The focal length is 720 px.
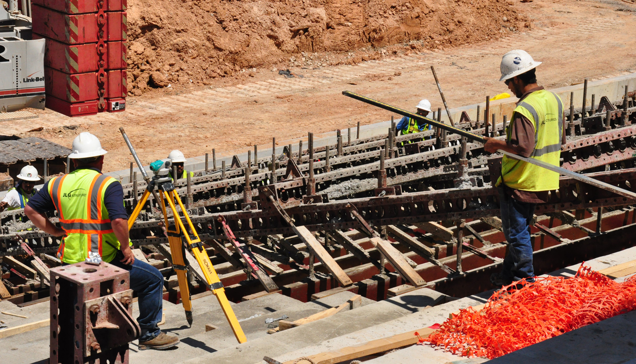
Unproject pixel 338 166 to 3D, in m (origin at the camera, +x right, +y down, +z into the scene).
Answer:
(0.32, -0.25, 11.30)

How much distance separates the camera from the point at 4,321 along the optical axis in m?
7.86

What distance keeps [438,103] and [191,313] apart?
16.1 m

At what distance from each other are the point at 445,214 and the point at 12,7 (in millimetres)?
11761

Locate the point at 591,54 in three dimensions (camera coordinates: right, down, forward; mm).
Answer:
(10639, -4986, 28000)

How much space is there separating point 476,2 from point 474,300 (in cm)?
2699

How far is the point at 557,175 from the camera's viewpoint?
238 inches

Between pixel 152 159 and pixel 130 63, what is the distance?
6.77 meters

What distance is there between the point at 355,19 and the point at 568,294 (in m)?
23.1

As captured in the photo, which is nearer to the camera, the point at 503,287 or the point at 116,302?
the point at 116,302

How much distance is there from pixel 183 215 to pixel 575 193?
4179 mm

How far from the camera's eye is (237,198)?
31.1 ft

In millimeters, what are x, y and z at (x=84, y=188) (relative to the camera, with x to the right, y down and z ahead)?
(-1793, 51, 5520)

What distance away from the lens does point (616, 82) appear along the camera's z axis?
21703 millimetres

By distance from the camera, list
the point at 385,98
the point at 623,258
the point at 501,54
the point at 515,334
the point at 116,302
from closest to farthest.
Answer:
the point at 116,302, the point at 515,334, the point at 623,258, the point at 385,98, the point at 501,54

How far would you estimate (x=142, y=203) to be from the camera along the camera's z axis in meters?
6.18

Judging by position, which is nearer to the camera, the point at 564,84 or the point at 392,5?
the point at 564,84

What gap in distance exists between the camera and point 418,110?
13.2 metres

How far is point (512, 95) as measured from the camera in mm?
22422

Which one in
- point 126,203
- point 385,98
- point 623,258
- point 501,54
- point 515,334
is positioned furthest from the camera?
point 501,54

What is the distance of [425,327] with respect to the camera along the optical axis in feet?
18.4

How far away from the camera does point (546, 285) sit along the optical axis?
577cm

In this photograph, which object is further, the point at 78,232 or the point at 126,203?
the point at 126,203
